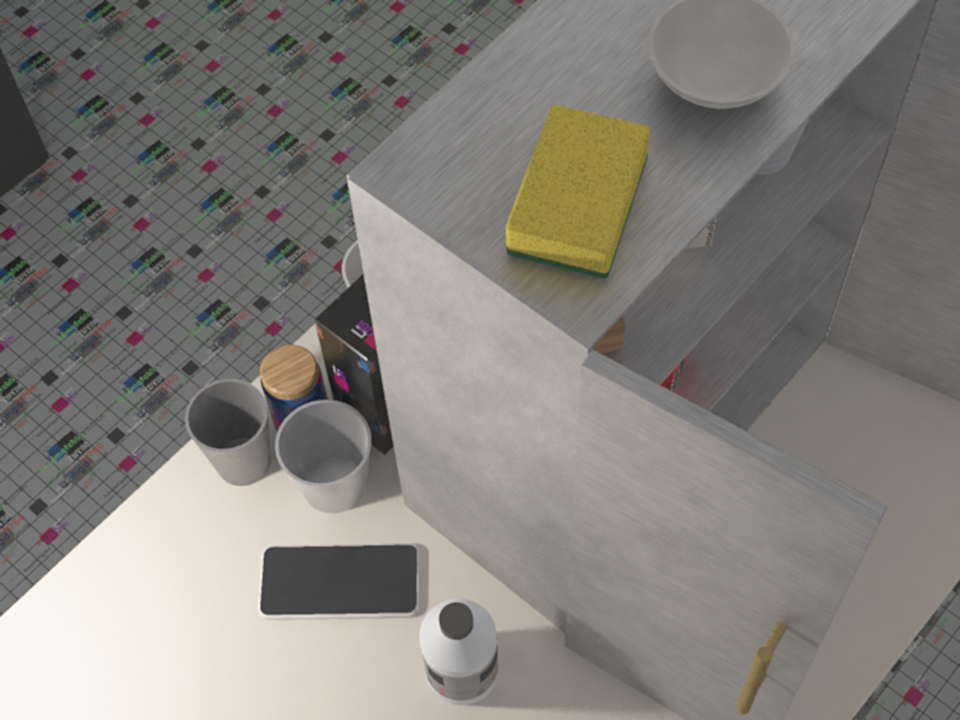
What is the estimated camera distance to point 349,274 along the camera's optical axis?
5.069ft

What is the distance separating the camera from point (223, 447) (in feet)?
5.086

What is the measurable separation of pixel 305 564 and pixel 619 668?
0.321 meters

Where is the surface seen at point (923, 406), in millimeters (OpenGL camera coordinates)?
(454, -48, -1556)

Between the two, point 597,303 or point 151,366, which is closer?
point 597,303

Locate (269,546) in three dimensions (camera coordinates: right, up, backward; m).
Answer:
(-0.206, -0.183, -1.492)

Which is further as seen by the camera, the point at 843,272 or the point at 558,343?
the point at 843,272

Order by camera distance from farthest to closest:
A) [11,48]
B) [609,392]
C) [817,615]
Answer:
[11,48]
[817,615]
[609,392]

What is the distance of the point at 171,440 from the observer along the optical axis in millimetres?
2583

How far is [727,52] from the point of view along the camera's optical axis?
3.570 feet

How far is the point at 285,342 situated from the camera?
2.673 meters

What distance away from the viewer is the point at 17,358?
2673 millimetres

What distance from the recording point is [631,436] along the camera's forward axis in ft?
3.307

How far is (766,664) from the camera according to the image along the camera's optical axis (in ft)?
3.573

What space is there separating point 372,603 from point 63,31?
196.4 centimetres

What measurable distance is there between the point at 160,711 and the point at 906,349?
0.809 meters

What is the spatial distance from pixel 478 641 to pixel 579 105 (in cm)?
50.1
